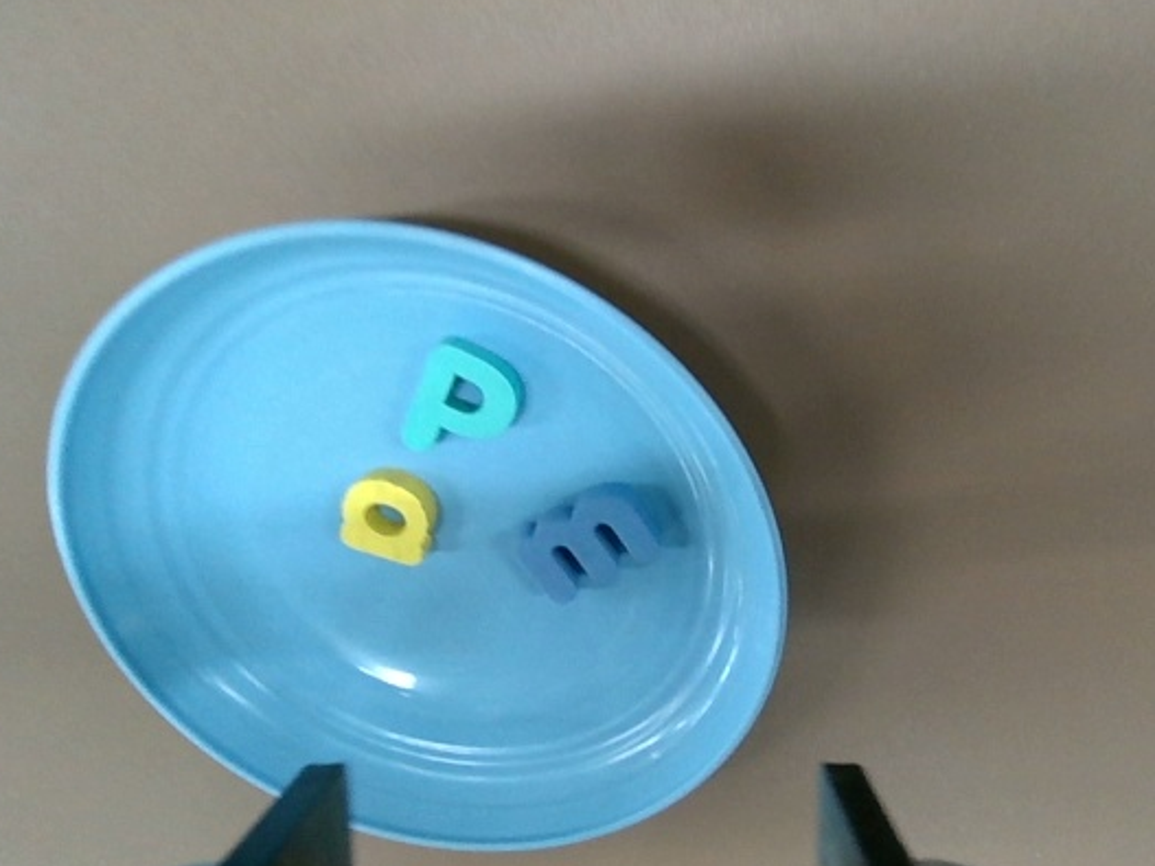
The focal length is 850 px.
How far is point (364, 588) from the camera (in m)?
0.252
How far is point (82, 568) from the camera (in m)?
0.233
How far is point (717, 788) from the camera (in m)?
0.282
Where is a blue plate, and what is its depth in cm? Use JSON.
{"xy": [494, 718], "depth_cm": 26.8}
